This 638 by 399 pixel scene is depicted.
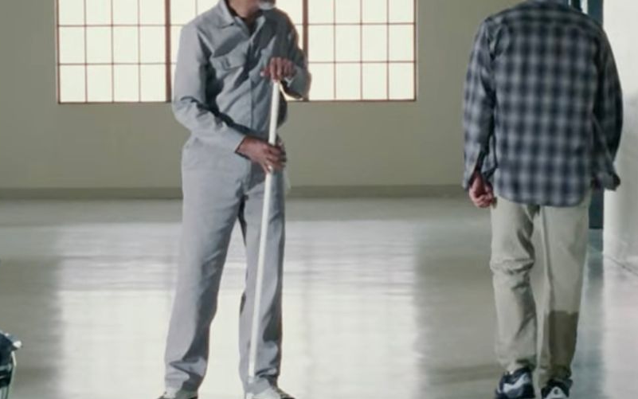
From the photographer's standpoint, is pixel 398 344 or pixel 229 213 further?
pixel 398 344

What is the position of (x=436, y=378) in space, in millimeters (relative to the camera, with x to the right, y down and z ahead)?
(441, 675, 6772)

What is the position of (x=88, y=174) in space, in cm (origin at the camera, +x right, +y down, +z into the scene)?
(-211, -23, 1632)

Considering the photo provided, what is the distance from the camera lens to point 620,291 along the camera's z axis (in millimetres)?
9204

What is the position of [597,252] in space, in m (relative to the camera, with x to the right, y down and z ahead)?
(1.75, 0.33, 11.28)

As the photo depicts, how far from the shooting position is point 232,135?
5802 millimetres

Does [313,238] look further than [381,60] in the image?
No

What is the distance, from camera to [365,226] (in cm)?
1320

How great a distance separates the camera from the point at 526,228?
6048mm

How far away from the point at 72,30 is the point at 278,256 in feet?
35.2

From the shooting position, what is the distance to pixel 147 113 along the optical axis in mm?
16260

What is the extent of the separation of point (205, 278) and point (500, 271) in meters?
1.01

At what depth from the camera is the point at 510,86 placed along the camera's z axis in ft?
19.4

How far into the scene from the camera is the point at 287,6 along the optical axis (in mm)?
16469

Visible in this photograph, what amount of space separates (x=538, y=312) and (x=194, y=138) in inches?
123

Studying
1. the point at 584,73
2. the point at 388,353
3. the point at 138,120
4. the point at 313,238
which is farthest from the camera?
the point at 138,120

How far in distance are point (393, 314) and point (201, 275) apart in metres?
2.67

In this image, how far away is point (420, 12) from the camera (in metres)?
16.3

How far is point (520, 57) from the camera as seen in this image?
591 cm

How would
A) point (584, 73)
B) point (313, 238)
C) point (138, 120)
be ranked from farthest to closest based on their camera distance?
point (138, 120) > point (313, 238) > point (584, 73)

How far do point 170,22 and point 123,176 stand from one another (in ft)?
4.84

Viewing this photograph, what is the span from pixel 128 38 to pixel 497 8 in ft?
11.1
